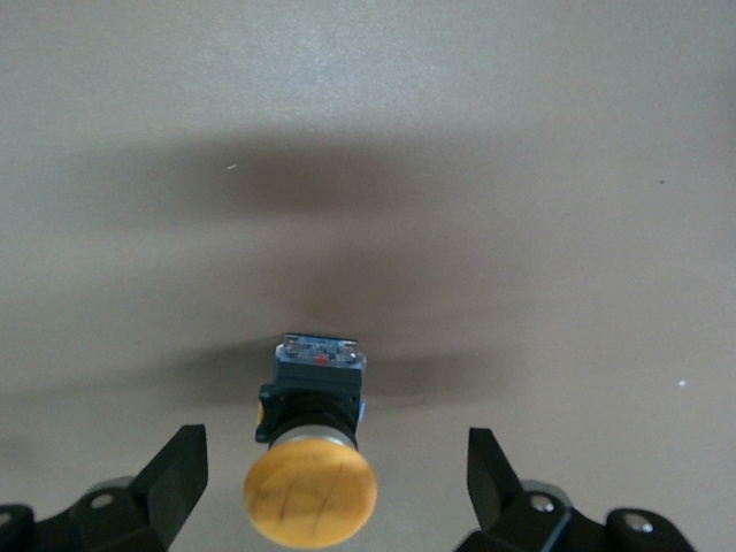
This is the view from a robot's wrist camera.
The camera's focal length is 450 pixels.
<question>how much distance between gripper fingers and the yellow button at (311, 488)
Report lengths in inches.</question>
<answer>1.6 inches.</answer>
